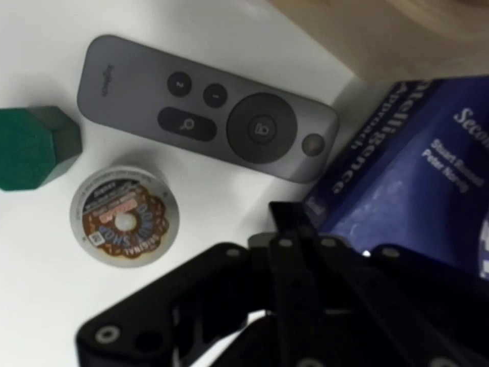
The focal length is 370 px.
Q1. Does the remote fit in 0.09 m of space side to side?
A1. Yes

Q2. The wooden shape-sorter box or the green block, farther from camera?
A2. The green block

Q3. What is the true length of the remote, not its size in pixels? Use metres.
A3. About 0.141 m

